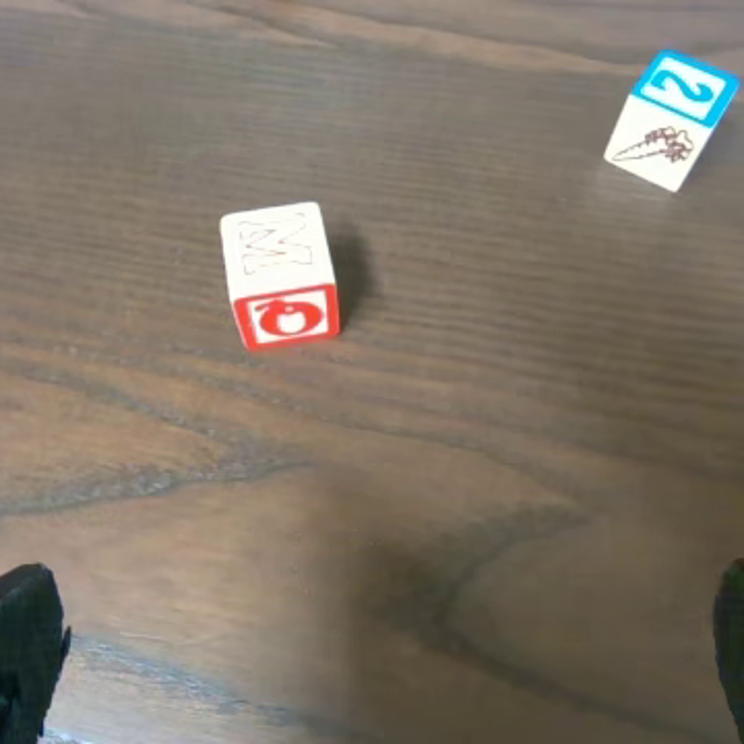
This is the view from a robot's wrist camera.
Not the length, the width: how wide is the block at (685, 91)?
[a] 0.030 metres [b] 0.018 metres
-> [a]
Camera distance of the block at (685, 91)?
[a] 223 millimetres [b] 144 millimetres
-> [a]
